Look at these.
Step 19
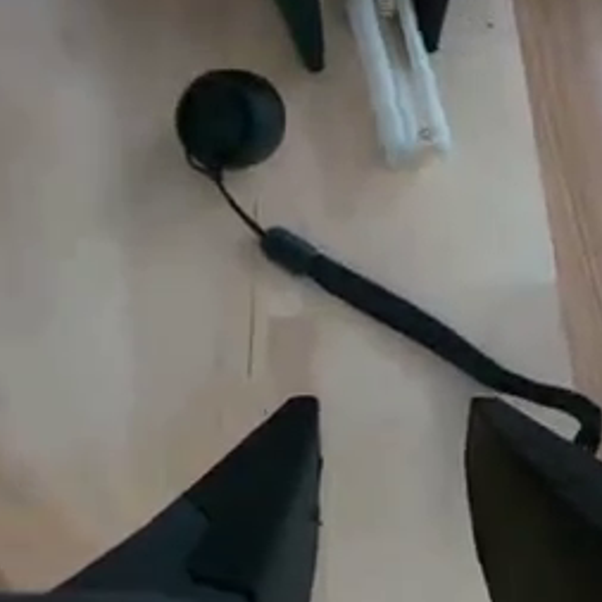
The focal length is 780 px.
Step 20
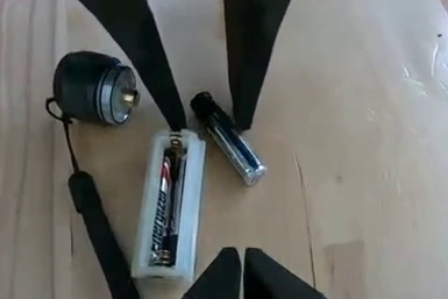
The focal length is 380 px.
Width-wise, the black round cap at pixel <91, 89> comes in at 3.2 cm.
